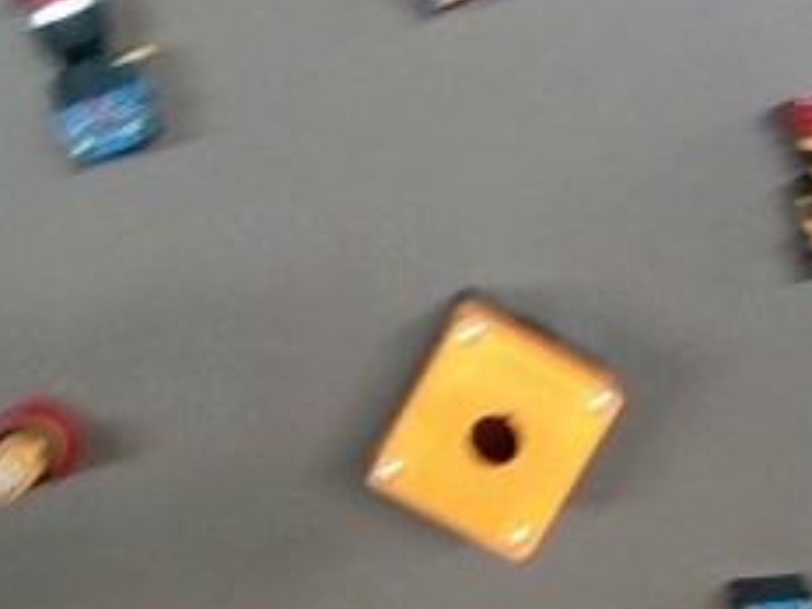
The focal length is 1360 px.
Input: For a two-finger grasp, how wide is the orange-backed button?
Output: The orange-backed button: about 7.4 cm.
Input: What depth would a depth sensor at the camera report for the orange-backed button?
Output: 53.9 cm or so.
